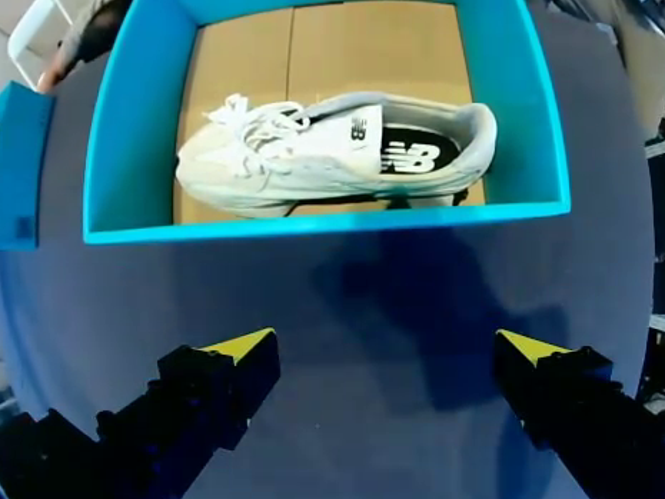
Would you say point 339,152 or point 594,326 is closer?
point 339,152

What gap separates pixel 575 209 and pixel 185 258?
0.474 m

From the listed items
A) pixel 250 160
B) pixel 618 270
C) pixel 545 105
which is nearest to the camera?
pixel 545 105

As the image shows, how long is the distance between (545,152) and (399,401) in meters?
0.293

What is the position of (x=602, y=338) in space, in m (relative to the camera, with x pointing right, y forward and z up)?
(0.359, 0.275, -0.135)

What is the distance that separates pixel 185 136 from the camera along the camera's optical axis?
0.317 meters

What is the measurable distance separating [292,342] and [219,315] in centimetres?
9.0

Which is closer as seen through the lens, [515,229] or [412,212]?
[412,212]

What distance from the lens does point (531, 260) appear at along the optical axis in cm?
28.5

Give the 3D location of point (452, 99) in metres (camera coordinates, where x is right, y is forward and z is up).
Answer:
(0.127, 0.282, 0.165)

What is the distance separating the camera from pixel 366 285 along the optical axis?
306mm

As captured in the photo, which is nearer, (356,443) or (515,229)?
(515,229)

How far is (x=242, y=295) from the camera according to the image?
32.2cm

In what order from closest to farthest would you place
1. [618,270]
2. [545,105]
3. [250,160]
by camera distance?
[545,105]
[250,160]
[618,270]

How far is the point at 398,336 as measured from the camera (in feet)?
1.002

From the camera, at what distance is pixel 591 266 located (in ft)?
0.901

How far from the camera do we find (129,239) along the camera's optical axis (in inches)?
7.23

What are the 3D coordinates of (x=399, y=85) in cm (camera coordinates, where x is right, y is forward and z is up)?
(6.8, 28.8, 18.0)

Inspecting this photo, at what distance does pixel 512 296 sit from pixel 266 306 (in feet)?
0.891

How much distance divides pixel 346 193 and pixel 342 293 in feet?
0.409

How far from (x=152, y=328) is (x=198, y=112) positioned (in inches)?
10.91

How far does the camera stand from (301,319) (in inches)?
12.44

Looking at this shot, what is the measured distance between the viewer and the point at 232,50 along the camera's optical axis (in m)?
0.306
